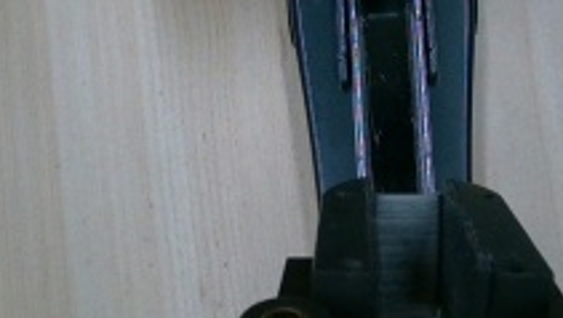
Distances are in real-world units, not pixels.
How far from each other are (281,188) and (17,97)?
88mm

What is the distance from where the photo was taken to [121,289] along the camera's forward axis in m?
0.174

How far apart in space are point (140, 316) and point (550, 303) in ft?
0.426

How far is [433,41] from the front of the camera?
0.115m

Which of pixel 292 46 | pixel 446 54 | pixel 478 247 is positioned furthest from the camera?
pixel 292 46

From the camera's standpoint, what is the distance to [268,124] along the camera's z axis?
6.88 inches

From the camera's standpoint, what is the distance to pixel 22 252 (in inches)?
7.17

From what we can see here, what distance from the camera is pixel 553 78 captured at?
161 mm

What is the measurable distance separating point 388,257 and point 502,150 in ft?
0.263

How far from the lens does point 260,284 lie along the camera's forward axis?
16.7 centimetres

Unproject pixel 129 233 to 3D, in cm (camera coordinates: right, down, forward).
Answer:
(-4.4, 2.2, 17.7)

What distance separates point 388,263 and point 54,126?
0.127m

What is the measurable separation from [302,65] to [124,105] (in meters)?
0.059

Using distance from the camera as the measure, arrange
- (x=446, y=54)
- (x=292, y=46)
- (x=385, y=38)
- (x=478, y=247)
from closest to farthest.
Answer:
1. (x=478, y=247)
2. (x=385, y=38)
3. (x=446, y=54)
4. (x=292, y=46)

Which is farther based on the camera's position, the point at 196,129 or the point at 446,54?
the point at 196,129

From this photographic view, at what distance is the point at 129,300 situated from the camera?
0.173 metres

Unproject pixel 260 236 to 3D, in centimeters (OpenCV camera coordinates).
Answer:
(-0.6, 2.3, 17.0)

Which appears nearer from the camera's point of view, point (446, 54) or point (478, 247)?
point (478, 247)

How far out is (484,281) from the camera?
0.072 m

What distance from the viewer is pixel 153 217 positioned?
6.95 inches

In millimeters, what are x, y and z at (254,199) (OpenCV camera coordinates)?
(-7, 12, 172)

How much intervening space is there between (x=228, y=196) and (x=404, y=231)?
0.275 ft
